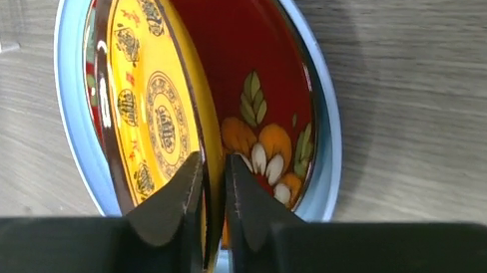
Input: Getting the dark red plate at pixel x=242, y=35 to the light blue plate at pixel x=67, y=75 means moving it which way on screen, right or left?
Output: Left.
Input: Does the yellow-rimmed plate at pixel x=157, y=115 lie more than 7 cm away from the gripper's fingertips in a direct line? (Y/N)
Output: N.
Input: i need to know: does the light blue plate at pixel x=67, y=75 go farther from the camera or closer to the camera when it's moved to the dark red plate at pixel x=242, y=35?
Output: Closer.
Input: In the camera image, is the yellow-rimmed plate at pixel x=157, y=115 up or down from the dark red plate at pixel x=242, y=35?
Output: Down.
